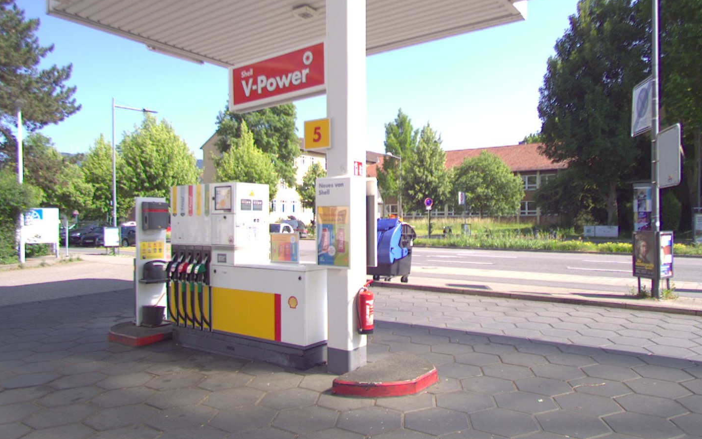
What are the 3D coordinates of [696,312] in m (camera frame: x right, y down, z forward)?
(5.43, 1.42, 7.44)

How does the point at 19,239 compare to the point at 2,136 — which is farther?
the point at 2,136

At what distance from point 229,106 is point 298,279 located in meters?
2.26

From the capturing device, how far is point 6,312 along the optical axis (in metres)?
9.18

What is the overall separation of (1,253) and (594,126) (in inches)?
1350

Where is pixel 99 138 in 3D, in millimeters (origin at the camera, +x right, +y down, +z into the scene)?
(-25719, -8059, 52025)

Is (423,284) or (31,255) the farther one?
(31,255)

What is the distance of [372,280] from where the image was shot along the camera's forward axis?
4.76 meters

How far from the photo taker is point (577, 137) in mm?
35271

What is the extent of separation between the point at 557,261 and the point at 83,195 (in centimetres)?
3558

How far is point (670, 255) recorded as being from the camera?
9527 millimetres

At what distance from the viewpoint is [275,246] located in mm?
5517

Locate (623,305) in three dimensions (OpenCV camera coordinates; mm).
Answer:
(4596, 1410, 8036)

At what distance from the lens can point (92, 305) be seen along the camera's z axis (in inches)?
383

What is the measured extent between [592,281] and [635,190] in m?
34.5

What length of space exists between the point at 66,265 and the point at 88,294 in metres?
8.85

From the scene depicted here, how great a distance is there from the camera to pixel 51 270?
16851 mm

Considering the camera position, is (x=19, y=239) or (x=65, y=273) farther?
(x=19, y=239)

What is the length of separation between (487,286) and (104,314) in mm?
7891

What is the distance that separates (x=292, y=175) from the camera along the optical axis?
6806cm

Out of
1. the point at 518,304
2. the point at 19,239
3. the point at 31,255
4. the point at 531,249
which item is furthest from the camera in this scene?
the point at 531,249

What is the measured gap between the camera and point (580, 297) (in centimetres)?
913

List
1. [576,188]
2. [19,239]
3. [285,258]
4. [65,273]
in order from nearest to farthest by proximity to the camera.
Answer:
[285,258] < [65,273] < [19,239] < [576,188]
